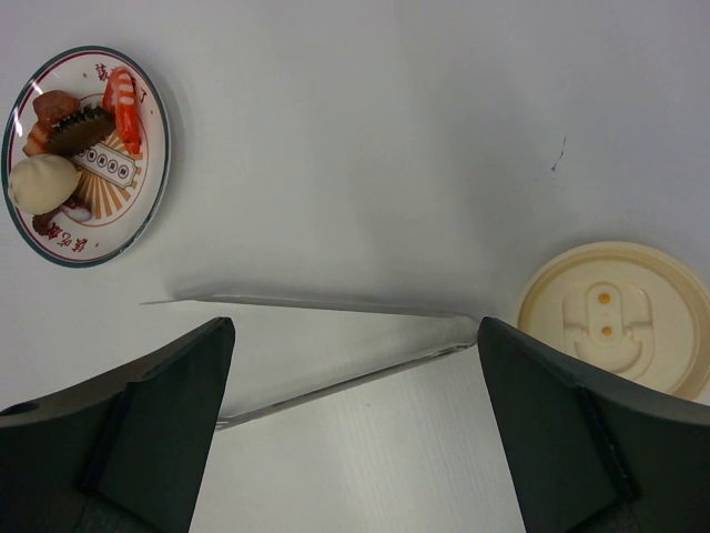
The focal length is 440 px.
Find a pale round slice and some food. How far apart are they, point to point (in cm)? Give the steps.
Pale round slice: pixel (42, 180), depth ≈ 37.0 cm
Food: pixel (52, 106), depth ≈ 38.9 cm
Difference across the image ≈ 7.1 cm
Depth difference = 38.9 - 37.0 = 1.9 cm
Total distance = √(difference across the image² + depth difference²) = √(7.1² + 1.9²) = 7.3 cm
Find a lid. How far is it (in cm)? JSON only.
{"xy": [619, 305], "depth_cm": 27.6}
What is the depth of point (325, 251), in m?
0.340
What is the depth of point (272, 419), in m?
0.353
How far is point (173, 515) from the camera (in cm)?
10.3
